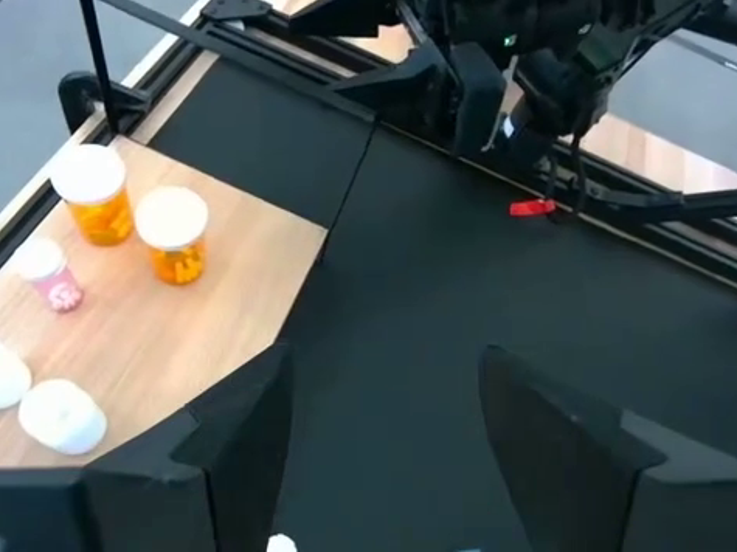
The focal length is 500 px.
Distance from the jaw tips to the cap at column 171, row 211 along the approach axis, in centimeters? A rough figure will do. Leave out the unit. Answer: 22
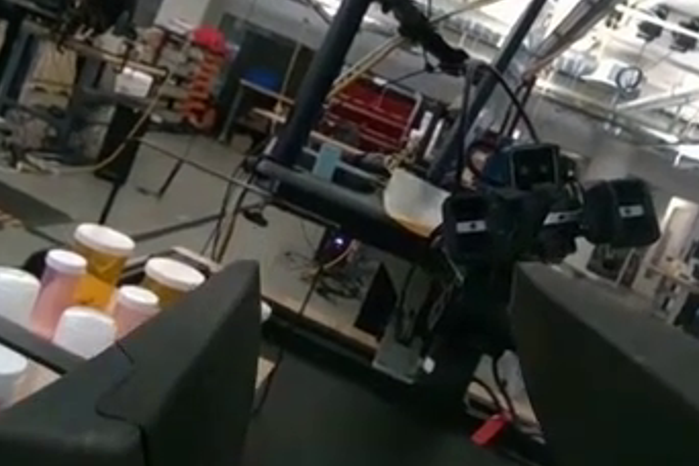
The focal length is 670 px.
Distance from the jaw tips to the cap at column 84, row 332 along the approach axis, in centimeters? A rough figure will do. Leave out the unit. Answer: 24
